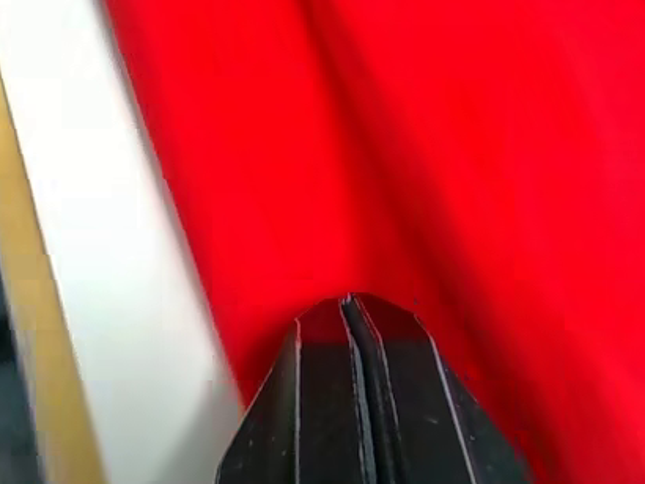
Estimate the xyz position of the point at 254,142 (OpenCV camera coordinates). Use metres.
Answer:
(-0.012, -0.017, 0.106)

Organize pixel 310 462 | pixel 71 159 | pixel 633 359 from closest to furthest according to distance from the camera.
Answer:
pixel 310 462
pixel 633 359
pixel 71 159

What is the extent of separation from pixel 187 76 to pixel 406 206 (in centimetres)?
4.6

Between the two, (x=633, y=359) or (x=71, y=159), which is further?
(x=71, y=159)

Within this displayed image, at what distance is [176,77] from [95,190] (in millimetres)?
25

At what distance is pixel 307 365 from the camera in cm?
7.2

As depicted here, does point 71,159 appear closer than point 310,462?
No

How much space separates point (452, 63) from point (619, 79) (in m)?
0.031

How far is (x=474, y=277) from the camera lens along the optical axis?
0.293 ft

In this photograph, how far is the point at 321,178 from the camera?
10.2 cm

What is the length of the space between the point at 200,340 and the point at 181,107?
41 millimetres

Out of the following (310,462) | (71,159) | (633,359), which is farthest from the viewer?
(71,159)

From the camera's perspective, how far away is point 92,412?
9.0 centimetres

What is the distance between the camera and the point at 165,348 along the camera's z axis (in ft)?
0.311

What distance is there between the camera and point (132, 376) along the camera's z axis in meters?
0.092

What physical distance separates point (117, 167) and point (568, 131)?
0.078 metres

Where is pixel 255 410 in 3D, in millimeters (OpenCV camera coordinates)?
(-8, 19, 69)

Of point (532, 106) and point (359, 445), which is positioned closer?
point (359, 445)

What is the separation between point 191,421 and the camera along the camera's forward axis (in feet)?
0.301

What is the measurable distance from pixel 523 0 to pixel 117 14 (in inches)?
2.95

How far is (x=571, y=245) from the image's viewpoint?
9.3 cm

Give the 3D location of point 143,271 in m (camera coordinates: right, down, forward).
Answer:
(-0.029, 0.005, 0.100)

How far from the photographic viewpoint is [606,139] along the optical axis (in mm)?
104
